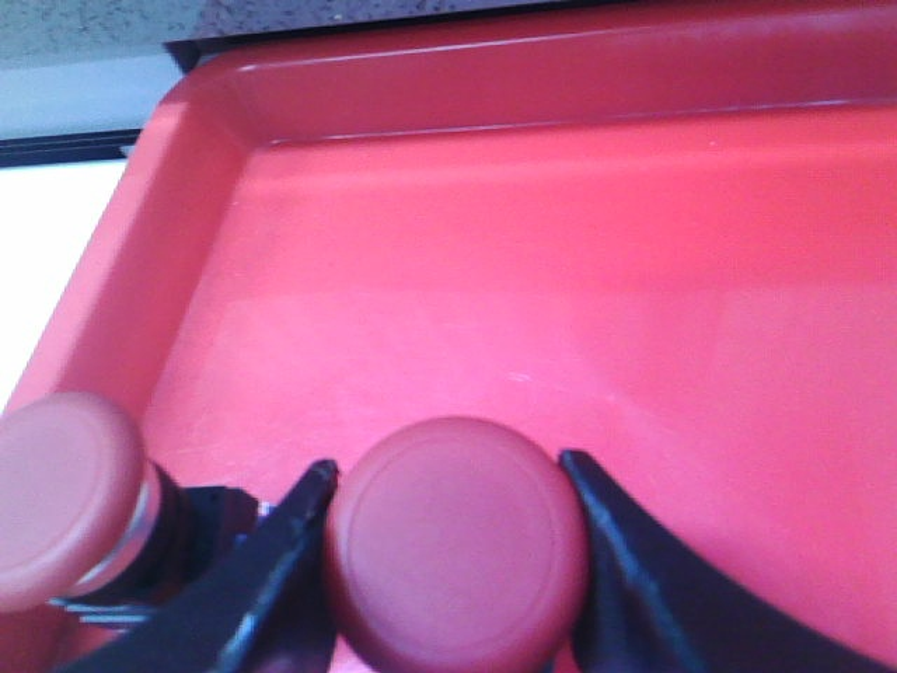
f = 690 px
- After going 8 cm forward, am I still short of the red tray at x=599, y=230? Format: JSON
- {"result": true}
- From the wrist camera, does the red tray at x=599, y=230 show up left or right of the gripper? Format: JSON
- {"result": "right"}
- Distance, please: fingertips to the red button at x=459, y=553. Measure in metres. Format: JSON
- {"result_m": 0.028}
